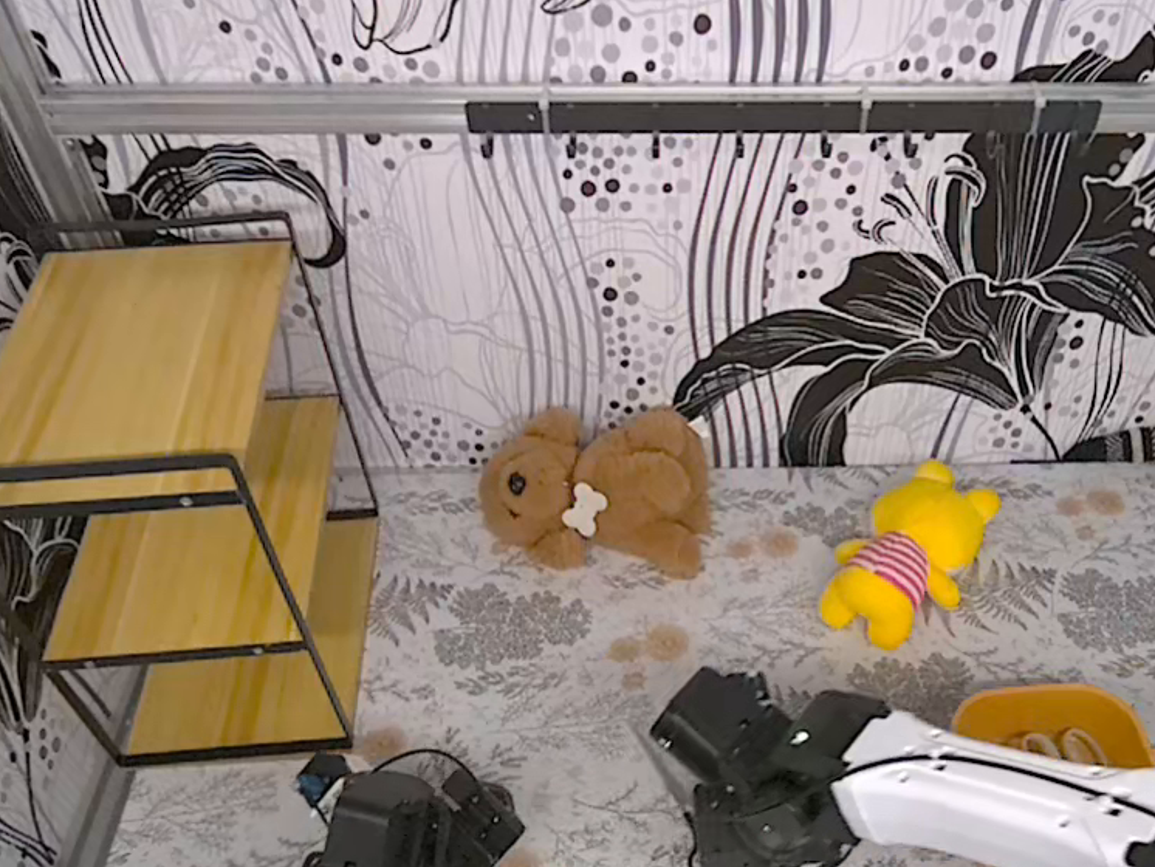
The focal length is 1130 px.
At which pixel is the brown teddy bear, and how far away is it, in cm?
(638, 496), 108.0 cm
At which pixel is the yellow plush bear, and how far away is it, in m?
(928, 533), 1.093 m
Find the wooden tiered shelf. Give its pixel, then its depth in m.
(178, 397), 0.808 m
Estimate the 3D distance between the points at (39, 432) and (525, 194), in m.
0.46
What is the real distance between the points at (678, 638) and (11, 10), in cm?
75.1
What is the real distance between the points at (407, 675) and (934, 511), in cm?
53.2
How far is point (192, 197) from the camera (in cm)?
102.1
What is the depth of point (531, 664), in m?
1.08
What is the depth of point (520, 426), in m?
1.22
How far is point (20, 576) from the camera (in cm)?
95.3
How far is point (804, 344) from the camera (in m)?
1.16
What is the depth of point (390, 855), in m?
0.69
